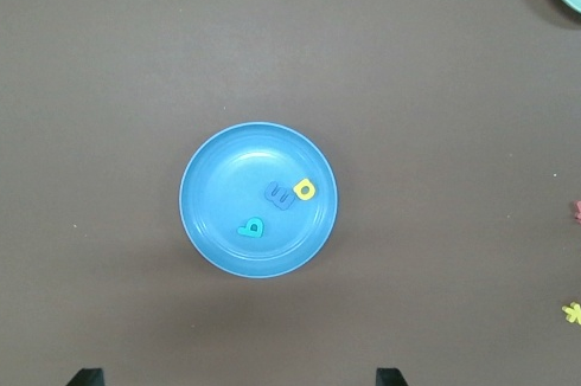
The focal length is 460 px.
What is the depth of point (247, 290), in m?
0.618
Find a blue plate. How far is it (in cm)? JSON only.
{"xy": [255, 226], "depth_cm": 60.0}
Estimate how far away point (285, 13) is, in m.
0.567
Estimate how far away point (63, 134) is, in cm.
57.5
